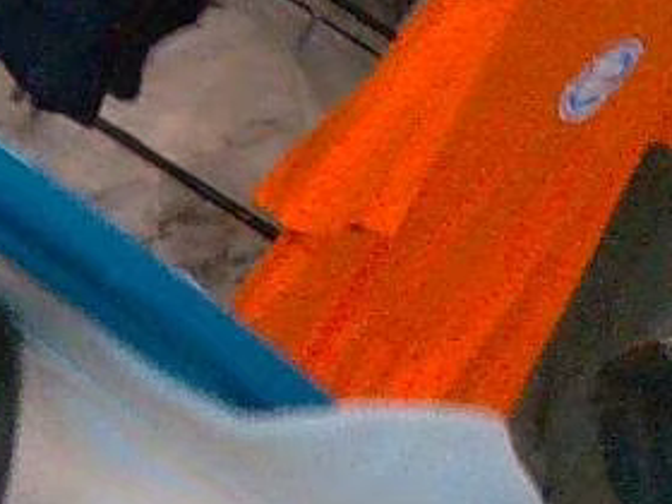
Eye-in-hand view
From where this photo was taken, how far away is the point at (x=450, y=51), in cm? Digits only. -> 54.8
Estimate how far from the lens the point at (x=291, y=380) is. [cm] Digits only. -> 8.9
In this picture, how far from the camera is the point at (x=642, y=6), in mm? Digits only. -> 619
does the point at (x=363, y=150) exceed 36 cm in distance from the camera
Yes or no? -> yes
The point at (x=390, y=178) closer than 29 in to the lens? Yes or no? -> yes
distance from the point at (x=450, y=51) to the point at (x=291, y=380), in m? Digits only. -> 0.479
